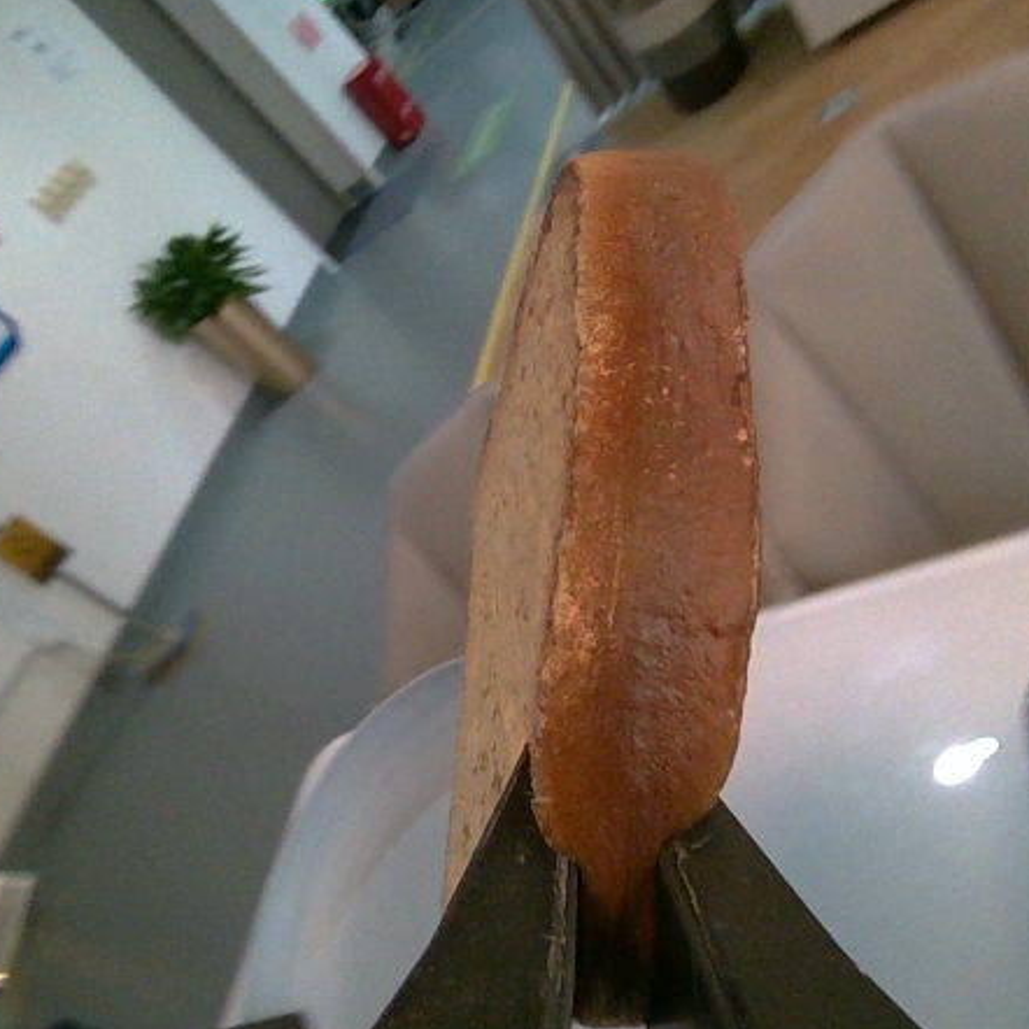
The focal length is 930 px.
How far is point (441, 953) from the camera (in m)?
0.066
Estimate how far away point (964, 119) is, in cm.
71.0
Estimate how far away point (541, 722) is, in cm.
7.9
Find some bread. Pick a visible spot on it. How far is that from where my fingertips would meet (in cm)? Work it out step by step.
Where the fingertips would meet: at (596, 749), depth ≈ 10.0 cm
Bread: at (613, 520), depth ≈ 8.2 cm
Ahead = object depth - fingertip depth = 8.2 - 10.0 = -1.8 cm
Right of the fingertips ≈ 0.0 cm
Down from the fingertips ≈ -2.4 cm
Total distance = sqrt(ahead^2 + right^2 + down^2) = sqrt((-1.8)^2 + 0.0^2 + (-2.4)^2) = 3.0 cm
